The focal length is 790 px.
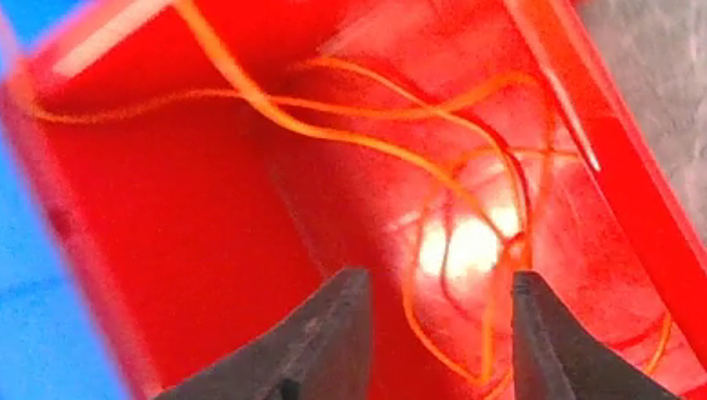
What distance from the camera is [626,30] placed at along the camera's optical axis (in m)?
0.196

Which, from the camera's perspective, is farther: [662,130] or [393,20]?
[393,20]

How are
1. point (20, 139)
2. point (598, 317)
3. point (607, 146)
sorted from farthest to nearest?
point (598, 317)
point (20, 139)
point (607, 146)

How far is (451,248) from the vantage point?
0.726 ft

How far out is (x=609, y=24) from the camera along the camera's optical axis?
19.7 cm

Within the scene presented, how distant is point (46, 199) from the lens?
178mm

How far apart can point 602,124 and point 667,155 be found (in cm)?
7.8

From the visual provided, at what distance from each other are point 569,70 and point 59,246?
11.5 cm

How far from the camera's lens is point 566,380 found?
0.283ft

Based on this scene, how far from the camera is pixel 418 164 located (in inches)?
8.72

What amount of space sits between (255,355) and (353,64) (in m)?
0.135

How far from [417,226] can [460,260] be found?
0.016 m

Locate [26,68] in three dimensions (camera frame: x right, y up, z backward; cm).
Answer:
(-6.8, 2.8, -17.6)

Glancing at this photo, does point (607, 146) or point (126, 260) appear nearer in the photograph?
point (607, 146)

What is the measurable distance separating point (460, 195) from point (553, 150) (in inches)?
1.15

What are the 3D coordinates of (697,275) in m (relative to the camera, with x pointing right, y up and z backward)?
(0.056, -0.012, -0.122)

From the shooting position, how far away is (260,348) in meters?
0.104

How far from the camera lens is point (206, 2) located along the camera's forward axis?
169 millimetres

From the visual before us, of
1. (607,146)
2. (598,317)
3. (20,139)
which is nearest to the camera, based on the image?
(607,146)

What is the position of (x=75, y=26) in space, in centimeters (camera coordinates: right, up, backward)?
(-5.6, 3.6, -17.0)

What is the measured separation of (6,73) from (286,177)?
8.4cm

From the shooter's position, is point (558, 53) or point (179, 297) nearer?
point (558, 53)

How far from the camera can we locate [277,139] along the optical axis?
0.787ft
